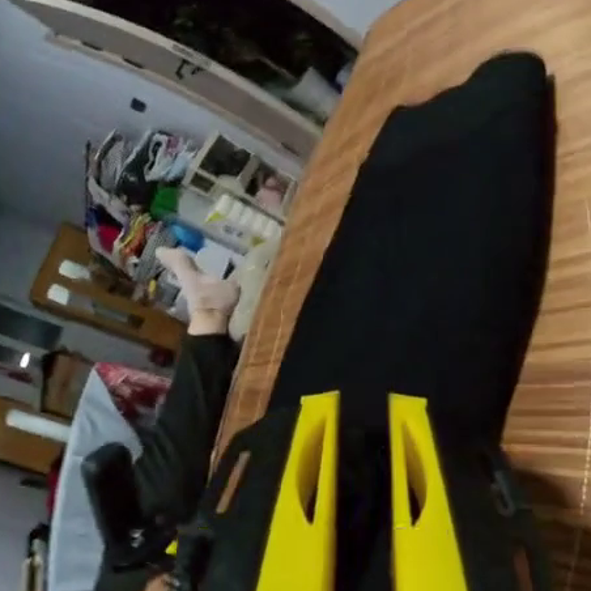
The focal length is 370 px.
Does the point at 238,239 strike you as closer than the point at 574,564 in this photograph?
No

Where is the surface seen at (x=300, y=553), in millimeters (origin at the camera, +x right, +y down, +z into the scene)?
(-1, 50, 60)

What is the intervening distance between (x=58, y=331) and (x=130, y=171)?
2.772 meters

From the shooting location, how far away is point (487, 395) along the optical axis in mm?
162

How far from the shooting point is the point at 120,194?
2.465 meters

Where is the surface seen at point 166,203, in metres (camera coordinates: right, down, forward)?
(-0.843, -0.630, 2.402)

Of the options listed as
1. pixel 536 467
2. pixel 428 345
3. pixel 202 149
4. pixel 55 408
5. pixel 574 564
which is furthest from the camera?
pixel 55 408

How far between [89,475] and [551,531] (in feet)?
1.071

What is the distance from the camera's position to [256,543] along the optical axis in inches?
2.51

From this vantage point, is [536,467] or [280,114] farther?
[280,114]

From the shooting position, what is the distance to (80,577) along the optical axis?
2.622 feet

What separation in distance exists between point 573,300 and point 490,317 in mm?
46

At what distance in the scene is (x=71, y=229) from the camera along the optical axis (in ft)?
13.414

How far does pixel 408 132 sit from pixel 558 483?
0.316 meters

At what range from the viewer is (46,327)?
4056 mm

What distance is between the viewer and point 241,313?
29.64 inches

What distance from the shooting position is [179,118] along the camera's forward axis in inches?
91.73

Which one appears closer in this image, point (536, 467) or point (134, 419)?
point (536, 467)

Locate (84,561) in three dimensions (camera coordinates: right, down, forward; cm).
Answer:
(-70.3, 72.8, 83.0)

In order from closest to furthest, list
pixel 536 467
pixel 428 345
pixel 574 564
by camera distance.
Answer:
1. pixel 574 564
2. pixel 536 467
3. pixel 428 345

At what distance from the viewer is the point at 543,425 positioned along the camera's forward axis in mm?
137

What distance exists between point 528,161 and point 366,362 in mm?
172
